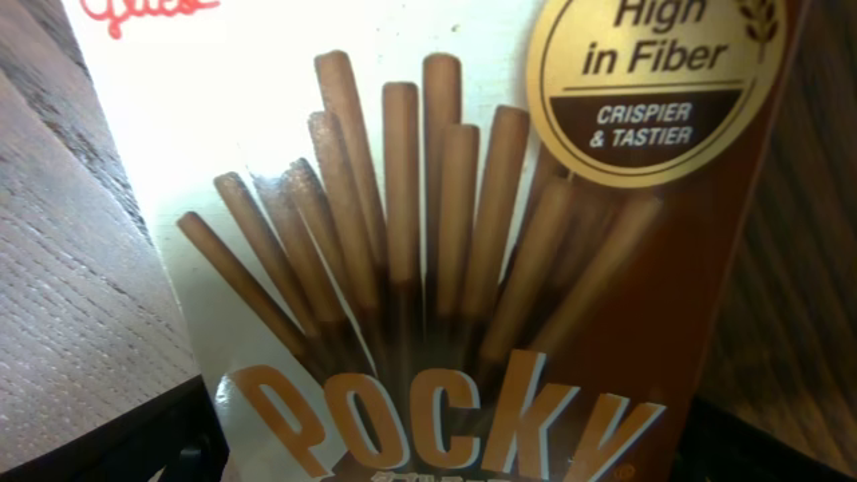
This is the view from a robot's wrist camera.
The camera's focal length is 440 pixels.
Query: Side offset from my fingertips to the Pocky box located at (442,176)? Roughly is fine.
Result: Right 2 mm
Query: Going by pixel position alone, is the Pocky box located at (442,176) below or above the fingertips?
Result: Above
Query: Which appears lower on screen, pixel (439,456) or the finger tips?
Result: Pixel (439,456)
